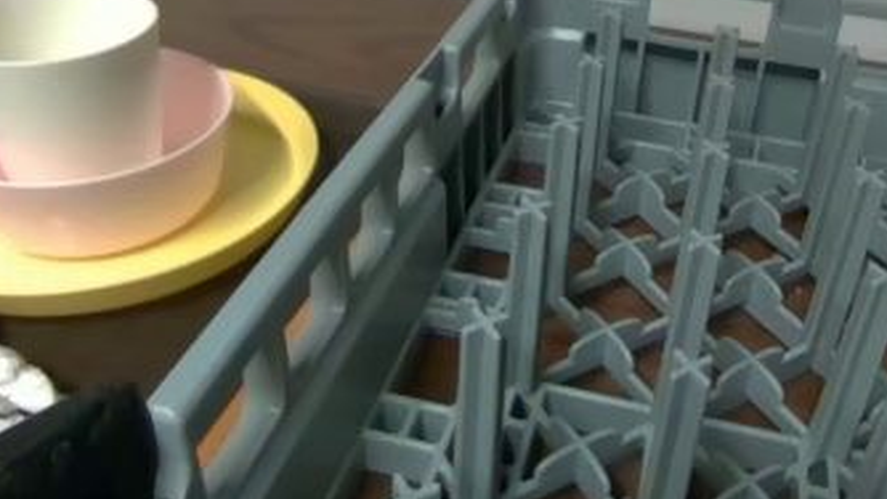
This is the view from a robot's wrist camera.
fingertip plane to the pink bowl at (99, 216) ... 21 centimeters
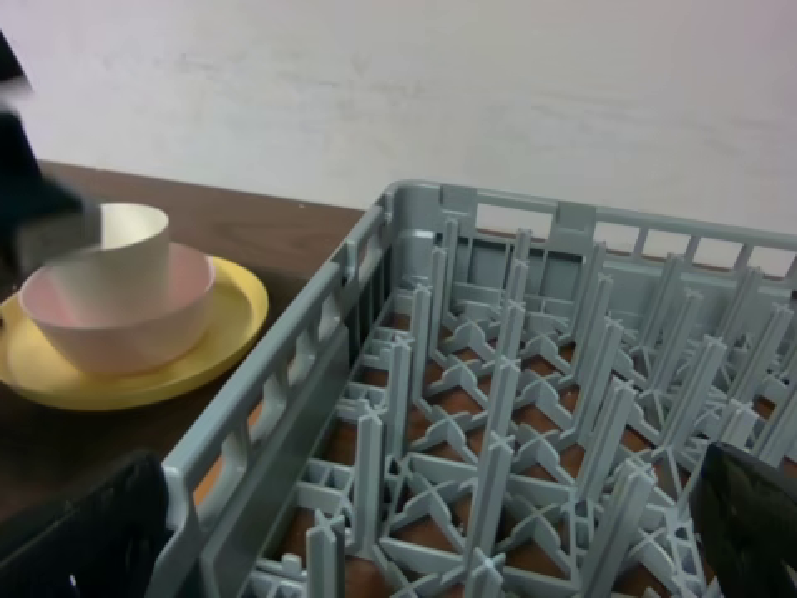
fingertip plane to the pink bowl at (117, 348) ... 21 centimeters
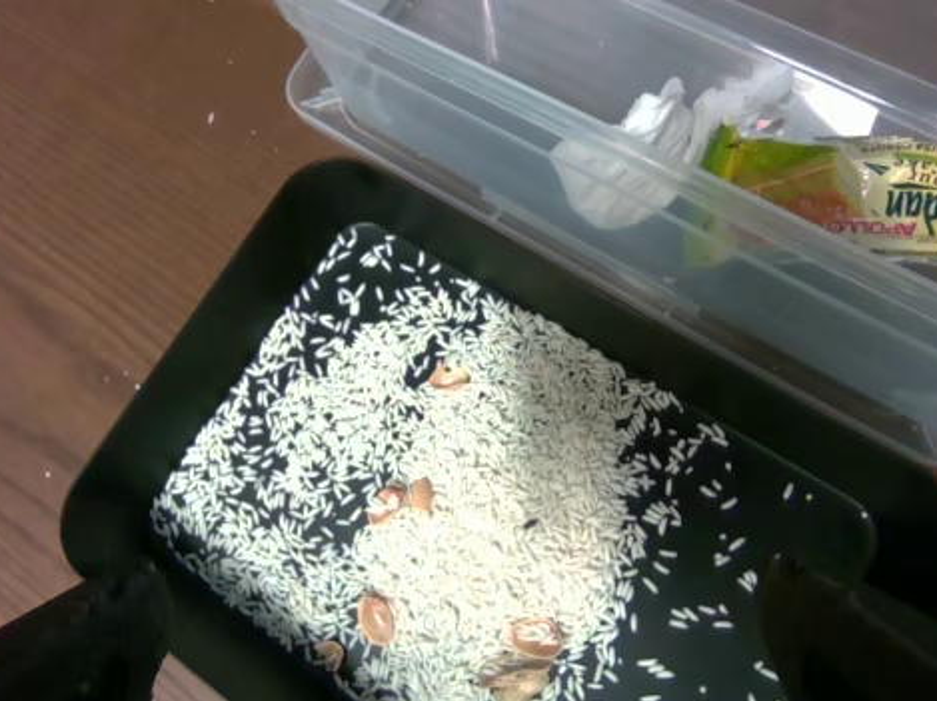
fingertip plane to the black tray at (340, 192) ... 21 centimeters
